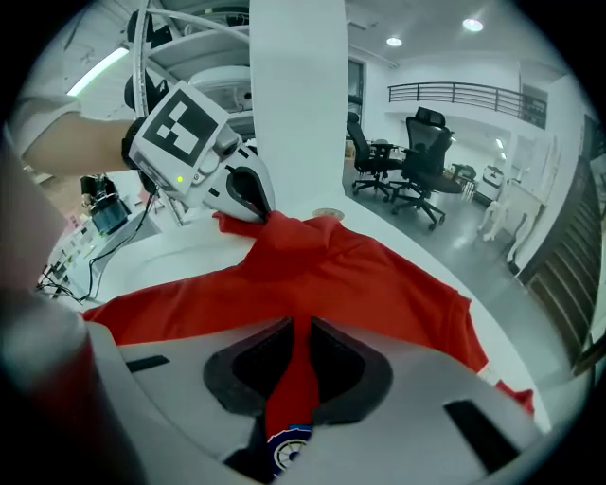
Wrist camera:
### Depth of pixel [231, 247] from the viewer (mm)? Roughly is fine.
around 195mm

### how far away is pixel [200, 151] from the camera in this shot
Measure in mm. Roughly is fine.
around 97mm

### Which has the larger depth value, pixel [229, 288] or pixel [358, 177]?
pixel [358, 177]

### From the camera's point of view, how much farther is pixel [411, 200] than pixel [180, 224] (mm)? Roughly is fine.
around 800mm

### Say the depth of pixel [401, 217]. Measure in mm. Roughly is fine.
around 1258mm

